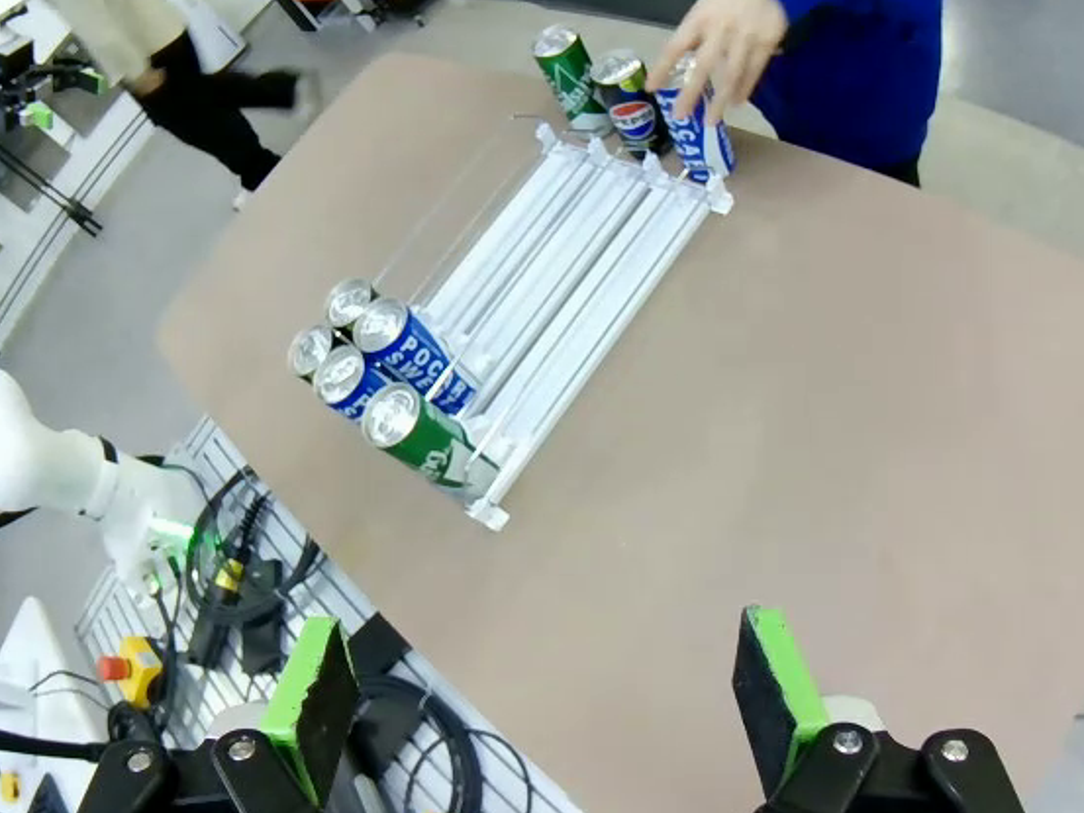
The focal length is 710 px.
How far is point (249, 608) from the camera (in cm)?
83.4
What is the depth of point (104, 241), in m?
3.272
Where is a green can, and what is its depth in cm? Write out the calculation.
Position in the image: (404, 424)
Edge pixels: (411, 467), (450, 418)
Size in the image = sqrt((450 - 411)**2 + (467 - 418)**2) = 63 px
True size ~ 4.8 cm
Depth = focal length * true size / size in the image = 710 * 4.8 / 63 = 54.1 cm
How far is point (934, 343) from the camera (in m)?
0.521
